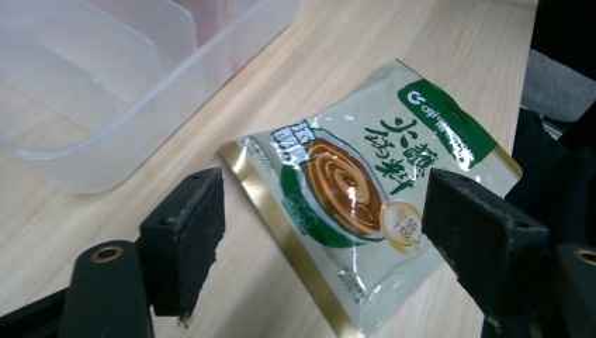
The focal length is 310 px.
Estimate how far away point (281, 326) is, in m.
0.14
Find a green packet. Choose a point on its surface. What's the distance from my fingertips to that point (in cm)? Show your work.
Where the fingertips would meet: pixel (324, 189), depth ≈ 11.4 cm
Green packet: pixel (332, 171), depth ≈ 16.8 cm
Forward = object depth - fingertip depth = 16.8 - 11.4 = 5.4 cm
Right of the fingertips ≈ 0.9 cm
Down from the fingertips ≈ -0.6 cm
Total distance = √(forward² + right² + down²) = √(5.4² + 0.9² + (-0.6)²) = 5.5 cm
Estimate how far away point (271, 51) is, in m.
0.23
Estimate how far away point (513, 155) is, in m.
0.32
